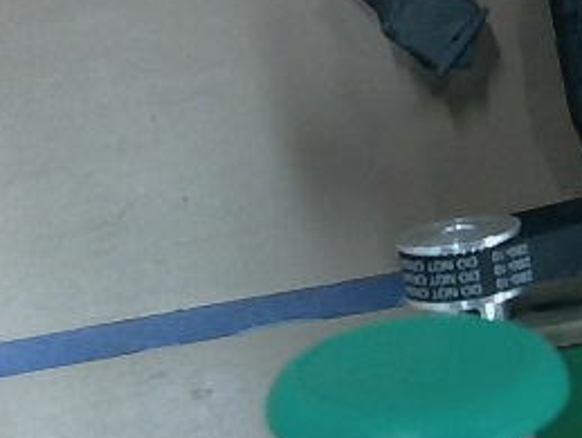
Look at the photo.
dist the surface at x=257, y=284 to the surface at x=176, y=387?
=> Approximately 38 millimetres
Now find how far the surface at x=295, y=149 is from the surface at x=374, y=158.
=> Approximately 22 millimetres
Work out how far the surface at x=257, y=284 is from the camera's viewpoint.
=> Approximately 292 millimetres
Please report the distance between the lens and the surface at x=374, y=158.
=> Approximately 285 millimetres
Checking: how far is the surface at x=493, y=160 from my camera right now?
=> Approximately 284 millimetres
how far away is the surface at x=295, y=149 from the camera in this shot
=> Approximately 285 millimetres
